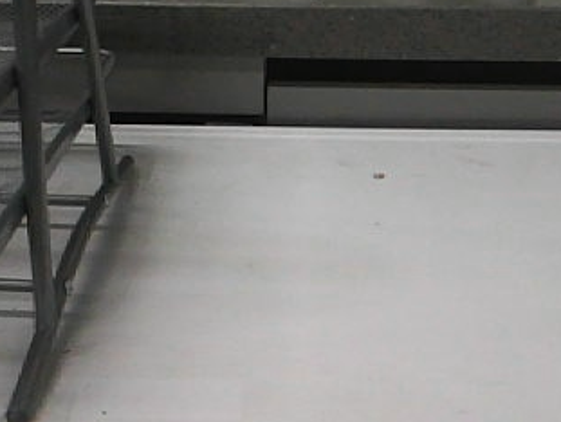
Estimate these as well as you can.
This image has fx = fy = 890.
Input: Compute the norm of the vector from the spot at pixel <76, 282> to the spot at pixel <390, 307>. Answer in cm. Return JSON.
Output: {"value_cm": 17.3}
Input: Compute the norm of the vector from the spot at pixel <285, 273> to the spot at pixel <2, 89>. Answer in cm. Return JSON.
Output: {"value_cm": 19.3}
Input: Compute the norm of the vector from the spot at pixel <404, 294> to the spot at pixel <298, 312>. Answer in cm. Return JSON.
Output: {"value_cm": 6.1}
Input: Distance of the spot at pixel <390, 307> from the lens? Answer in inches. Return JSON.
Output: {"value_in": 18.6}
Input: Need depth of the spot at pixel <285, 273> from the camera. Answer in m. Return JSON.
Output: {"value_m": 0.502}
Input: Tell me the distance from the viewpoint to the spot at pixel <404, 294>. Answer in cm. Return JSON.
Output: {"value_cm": 48.4}
